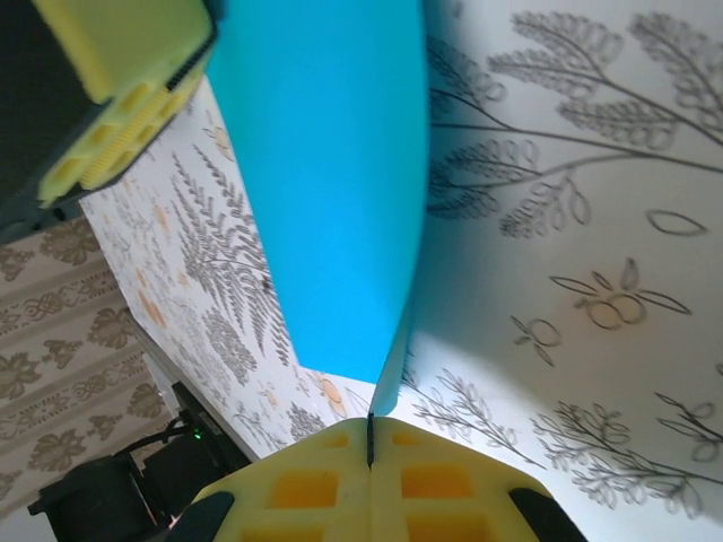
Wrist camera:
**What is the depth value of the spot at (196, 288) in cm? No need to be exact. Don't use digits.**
twenty-six centimetres

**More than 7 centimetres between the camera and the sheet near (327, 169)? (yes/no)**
yes

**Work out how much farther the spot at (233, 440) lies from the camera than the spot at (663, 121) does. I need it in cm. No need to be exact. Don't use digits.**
thirty-four centimetres

